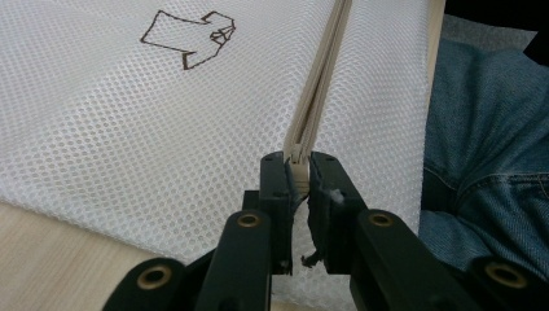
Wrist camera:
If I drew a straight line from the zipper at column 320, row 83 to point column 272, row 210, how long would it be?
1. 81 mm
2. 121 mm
2

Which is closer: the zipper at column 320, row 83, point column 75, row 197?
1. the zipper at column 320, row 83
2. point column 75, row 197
2

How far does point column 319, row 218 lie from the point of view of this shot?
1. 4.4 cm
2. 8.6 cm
2

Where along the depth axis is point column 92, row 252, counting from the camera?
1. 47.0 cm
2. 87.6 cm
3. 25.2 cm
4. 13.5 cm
4

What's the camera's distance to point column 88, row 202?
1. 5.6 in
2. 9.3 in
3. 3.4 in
1

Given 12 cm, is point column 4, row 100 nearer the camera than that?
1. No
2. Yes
1

